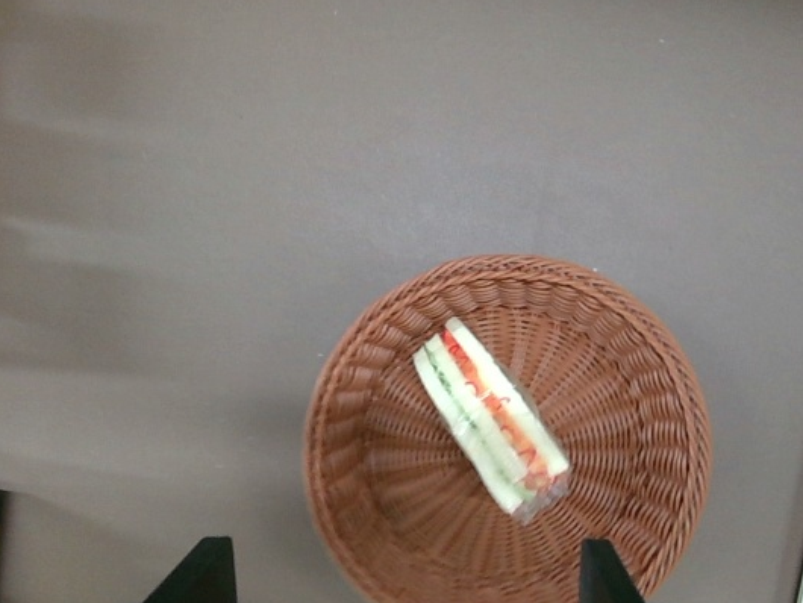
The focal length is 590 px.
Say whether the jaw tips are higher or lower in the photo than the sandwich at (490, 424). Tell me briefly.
In the photo, the jaw tips appear lower than the sandwich at (490, 424).
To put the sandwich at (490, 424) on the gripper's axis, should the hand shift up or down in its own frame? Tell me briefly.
It's down.
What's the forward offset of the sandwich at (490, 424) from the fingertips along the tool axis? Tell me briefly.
Looks like 20.7 centimeters.
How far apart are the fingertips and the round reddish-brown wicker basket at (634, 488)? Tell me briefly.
That's about 33.8 centimeters.
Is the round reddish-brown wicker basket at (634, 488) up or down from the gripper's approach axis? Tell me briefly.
The gripper should go down.
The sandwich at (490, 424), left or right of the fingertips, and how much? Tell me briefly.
Best guess: 3.5 centimeters to the right.
